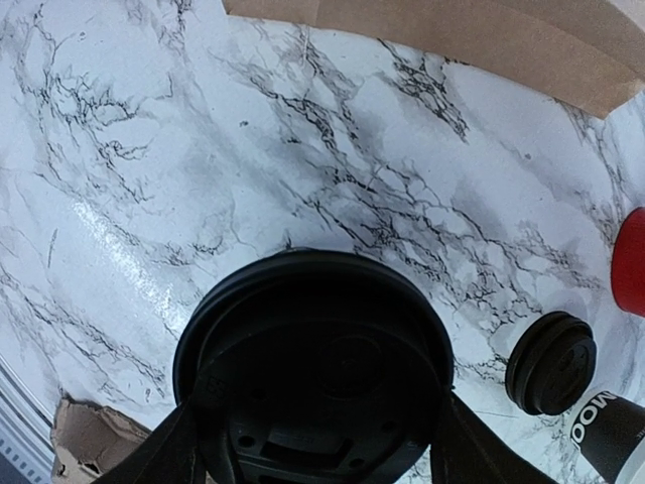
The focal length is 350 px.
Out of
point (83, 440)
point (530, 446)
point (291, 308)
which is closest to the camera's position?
point (291, 308)

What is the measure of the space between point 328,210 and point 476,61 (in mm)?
146

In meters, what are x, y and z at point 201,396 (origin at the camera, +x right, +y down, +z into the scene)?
(-0.028, 0.040, 0.078)

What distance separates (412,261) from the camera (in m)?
0.218

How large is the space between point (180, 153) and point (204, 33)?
8.1 centimetres

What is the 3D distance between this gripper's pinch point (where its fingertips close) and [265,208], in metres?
0.136

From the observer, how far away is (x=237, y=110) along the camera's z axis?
7.78 inches

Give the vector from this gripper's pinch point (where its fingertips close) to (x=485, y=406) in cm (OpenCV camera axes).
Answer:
(14.0, 8.6, 14.6)

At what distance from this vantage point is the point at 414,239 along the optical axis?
0.217m

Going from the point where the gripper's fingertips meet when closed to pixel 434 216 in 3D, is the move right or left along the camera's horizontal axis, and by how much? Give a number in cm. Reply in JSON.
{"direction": "right", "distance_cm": 7.7}

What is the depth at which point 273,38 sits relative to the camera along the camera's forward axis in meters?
0.194

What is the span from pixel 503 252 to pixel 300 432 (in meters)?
0.203

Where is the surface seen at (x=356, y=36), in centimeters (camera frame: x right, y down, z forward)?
(2.7, -13.1, 19.8)

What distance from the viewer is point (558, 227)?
0.227 metres

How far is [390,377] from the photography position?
8.0cm

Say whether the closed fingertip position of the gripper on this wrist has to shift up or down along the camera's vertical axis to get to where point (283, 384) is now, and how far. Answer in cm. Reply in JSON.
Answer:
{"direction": "up", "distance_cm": 1.7}

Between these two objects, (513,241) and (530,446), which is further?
(530,446)

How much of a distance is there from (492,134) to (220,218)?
0.626 ft

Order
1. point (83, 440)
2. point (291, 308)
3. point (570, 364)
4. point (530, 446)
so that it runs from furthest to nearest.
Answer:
point (530, 446), point (570, 364), point (83, 440), point (291, 308)

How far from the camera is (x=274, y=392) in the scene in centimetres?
7.9

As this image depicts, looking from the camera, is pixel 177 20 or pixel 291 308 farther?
pixel 177 20

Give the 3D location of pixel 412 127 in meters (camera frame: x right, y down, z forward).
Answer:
(0.063, -0.071, 0.208)

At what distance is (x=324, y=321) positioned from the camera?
74mm

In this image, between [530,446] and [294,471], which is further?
[530,446]

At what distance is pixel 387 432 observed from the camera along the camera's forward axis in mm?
85

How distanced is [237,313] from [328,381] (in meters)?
0.028

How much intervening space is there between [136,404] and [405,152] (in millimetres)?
258
